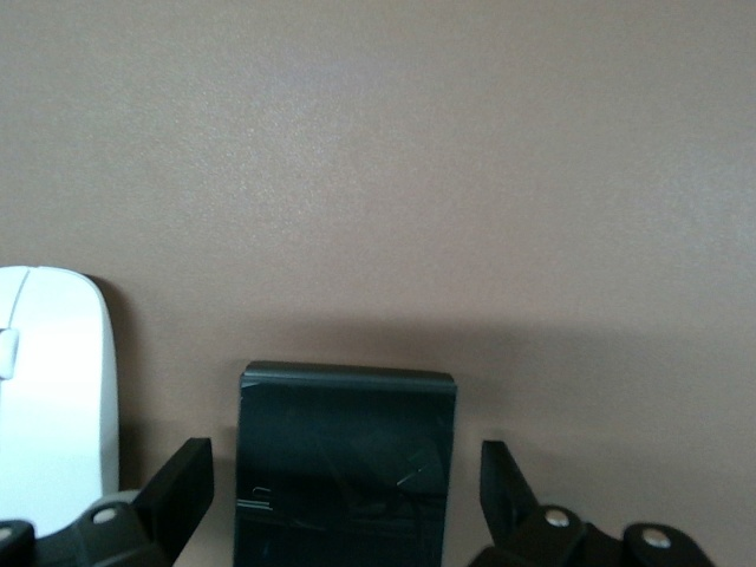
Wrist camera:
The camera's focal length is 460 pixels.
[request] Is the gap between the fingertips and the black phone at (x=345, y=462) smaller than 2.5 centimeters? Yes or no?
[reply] yes
